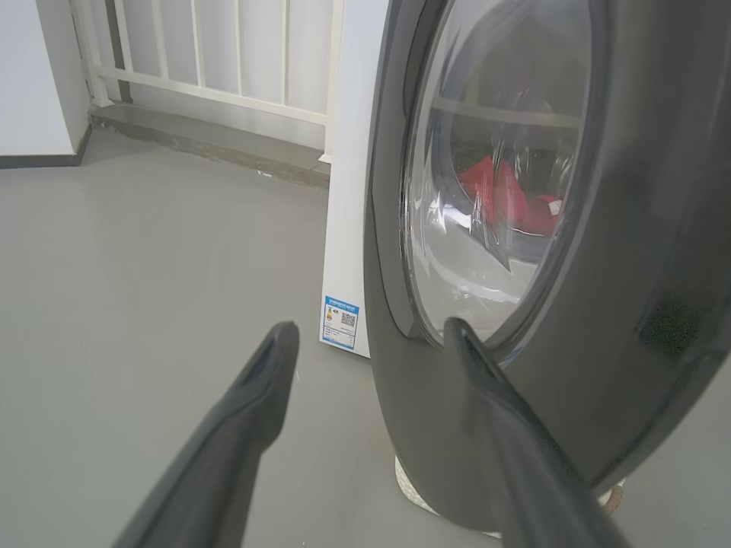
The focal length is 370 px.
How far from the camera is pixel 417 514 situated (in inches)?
18.77

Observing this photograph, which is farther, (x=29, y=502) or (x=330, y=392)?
(x=330, y=392)

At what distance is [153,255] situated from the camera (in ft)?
2.780

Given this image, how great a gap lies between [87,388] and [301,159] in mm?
935

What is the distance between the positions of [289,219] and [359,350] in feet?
1.766

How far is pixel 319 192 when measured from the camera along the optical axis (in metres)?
1.273

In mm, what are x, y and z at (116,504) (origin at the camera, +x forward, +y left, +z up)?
(430, 296, -273)

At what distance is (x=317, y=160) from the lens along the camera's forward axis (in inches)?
50.89

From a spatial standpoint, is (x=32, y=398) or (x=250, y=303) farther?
(x=250, y=303)

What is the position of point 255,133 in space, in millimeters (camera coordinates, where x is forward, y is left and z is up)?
(1432, 409, 524)

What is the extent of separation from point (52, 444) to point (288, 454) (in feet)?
0.996

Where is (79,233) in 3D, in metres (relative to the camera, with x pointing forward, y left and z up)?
(0.876, 0.658, 0.093)

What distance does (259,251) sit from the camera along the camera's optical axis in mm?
923

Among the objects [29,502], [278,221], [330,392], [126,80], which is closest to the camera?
[29,502]

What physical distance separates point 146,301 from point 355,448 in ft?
1.598

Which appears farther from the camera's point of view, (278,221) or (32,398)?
(278,221)

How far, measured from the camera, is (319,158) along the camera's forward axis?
129.6 centimetres

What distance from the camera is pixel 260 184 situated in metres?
1.238

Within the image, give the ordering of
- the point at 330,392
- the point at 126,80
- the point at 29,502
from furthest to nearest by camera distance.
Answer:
the point at 126,80 → the point at 330,392 → the point at 29,502

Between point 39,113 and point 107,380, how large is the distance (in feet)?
3.290

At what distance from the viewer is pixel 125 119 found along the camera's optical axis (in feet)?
4.521

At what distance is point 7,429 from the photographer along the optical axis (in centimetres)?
48.2

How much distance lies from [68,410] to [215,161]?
39.92 inches
